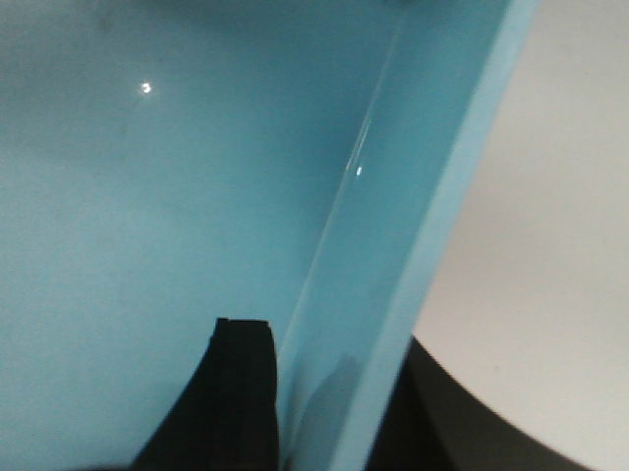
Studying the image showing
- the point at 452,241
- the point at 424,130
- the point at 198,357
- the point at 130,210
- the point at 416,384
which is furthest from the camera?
the point at 452,241

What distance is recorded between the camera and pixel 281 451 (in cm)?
10.1

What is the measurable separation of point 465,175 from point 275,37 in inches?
4.45

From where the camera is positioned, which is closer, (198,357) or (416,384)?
(416,384)

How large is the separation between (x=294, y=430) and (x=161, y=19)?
0.136 metres

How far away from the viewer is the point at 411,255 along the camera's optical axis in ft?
0.269

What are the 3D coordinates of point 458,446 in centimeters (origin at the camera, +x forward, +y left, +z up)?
(6.5, -1.9, -3.1)

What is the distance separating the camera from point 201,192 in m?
0.193

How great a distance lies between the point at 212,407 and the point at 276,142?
0.396ft

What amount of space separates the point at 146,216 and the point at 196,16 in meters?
0.077

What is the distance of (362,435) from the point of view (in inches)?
2.76

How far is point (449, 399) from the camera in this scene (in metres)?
0.077

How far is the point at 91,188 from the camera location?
0.623 feet

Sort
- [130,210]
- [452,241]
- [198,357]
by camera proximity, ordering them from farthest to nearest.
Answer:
[452,241]
[130,210]
[198,357]

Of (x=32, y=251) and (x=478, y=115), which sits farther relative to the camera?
(x=32, y=251)

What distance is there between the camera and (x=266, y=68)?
0.186 m

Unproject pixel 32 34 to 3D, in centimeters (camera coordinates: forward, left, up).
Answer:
(17.4, 10.0, 6.6)

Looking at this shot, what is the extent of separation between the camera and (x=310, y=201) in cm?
17.0

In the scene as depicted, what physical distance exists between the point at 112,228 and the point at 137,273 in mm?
20

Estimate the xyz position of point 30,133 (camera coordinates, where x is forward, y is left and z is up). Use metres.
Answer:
(0.189, 0.109, 0.033)

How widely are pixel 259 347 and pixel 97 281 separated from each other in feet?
0.369

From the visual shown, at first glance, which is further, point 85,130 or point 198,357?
point 85,130

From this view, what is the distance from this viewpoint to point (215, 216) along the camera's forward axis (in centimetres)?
19.1
